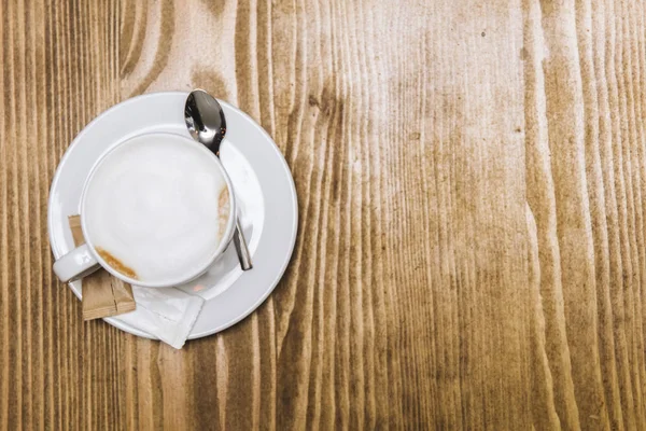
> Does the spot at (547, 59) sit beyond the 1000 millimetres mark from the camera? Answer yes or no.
no
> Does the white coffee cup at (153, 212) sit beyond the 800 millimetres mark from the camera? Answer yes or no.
no
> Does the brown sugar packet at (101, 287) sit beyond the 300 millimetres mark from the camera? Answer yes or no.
yes
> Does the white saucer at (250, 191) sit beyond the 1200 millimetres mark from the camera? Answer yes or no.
no
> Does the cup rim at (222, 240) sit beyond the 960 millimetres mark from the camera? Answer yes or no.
no
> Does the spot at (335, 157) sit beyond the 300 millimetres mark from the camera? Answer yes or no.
yes
